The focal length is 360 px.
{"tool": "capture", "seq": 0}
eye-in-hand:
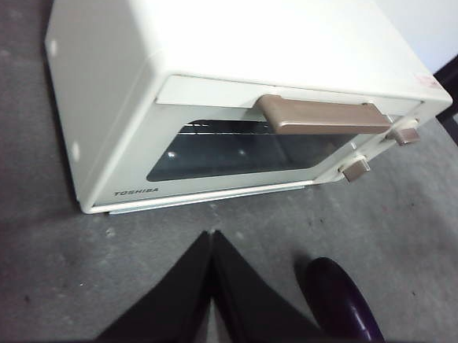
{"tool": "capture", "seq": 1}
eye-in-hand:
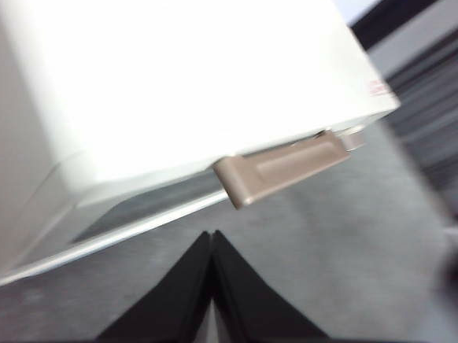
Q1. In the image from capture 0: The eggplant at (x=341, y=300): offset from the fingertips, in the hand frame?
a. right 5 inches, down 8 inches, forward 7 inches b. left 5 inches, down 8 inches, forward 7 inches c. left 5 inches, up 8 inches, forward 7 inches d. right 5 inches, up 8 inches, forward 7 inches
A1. a.

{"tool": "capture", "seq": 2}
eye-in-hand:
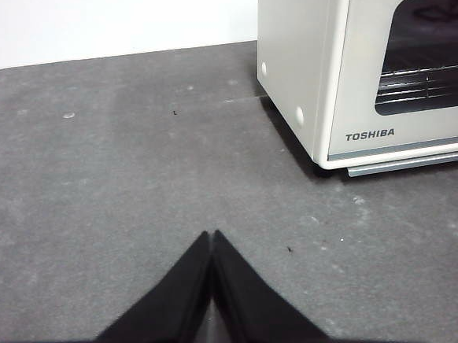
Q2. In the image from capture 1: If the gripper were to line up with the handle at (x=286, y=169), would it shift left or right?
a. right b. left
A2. a.

